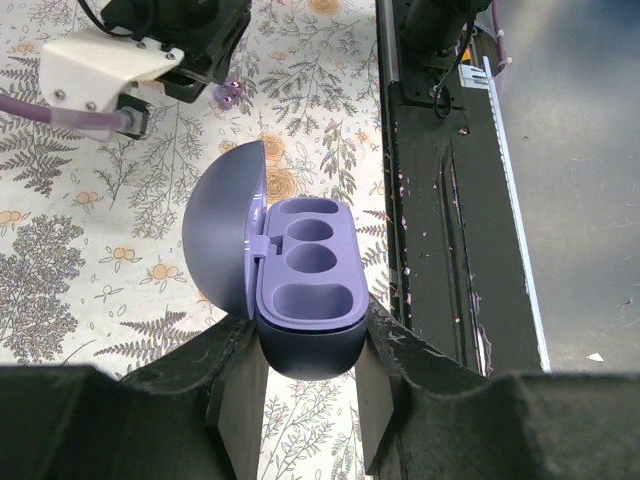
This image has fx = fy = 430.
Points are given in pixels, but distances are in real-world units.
Give an estimate of the distance between pixel (x=397, y=324) and pixel (x=344, y=435). Answer: ~256 millimetres
How far is it from pixel (x=162, y=327) over to pixel (x=400, y=345)? Answer: ~283 millimetres
Give the depth of pixel (x=400, y=345) relative to the camera. Answer: ~93 millimetres
What's the camera's distance to pixel (x=397, y=324)? Answer: ~107 millimetres
Work out whether pixel (x=162, y=327) or pixel (x=630, y=125) is the more distant one. Answer: pixel (x=630, y=125)
From the camera, how far is pixel (x=344, y=435)? Answer: ~328 millimetres
Say whether pixel (x=123, y=71) is located less than 420 millimetres from the camera that shot this. Answer: yes
Estimate the distance between the camera and pixel (x=16, y=430). Answer: ~31 millimetres
